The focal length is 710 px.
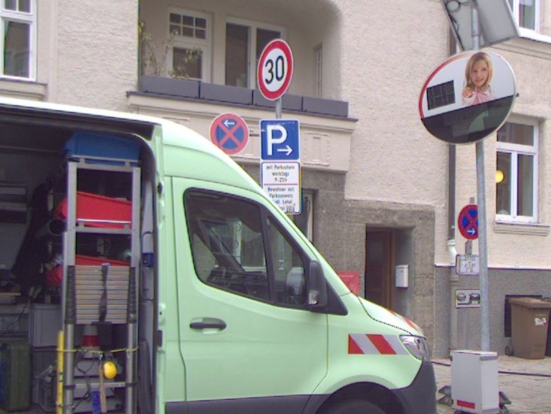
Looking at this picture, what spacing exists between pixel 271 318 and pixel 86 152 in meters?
1.60

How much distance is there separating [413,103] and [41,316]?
12.8ft

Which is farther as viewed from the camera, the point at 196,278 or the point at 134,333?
the point at 134,333

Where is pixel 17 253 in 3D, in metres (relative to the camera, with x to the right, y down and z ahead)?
(-2.08, 0.37, 5.72)

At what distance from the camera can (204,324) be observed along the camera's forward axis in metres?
4.55

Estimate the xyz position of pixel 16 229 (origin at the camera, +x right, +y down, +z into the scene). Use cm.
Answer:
(-212, 19, 583)

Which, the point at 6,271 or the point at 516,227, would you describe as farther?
the point at 516,227

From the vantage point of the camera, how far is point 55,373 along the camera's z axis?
14.9 ft

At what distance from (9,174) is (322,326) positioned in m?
2.84

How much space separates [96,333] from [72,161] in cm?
141

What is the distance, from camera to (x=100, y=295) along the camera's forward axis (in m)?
4.75

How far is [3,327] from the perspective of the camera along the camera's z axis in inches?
223

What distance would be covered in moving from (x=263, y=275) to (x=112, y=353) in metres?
1.20

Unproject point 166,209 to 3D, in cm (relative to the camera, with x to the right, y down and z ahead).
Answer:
(-70, 3, 456)

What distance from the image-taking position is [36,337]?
5339 mm

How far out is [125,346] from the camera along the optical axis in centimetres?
457

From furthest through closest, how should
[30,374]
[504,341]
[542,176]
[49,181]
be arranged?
[542,176] > [504,341] > [49,181] > [30,374]

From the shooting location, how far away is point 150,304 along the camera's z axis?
442 cm

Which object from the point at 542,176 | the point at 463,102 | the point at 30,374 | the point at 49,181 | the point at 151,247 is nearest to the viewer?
the point at 151,247

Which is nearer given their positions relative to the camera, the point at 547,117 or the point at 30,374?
the point at 30,374

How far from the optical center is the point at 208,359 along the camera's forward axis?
176 inches

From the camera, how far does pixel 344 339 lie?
4940 mm

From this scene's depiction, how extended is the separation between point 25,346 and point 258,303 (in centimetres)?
203
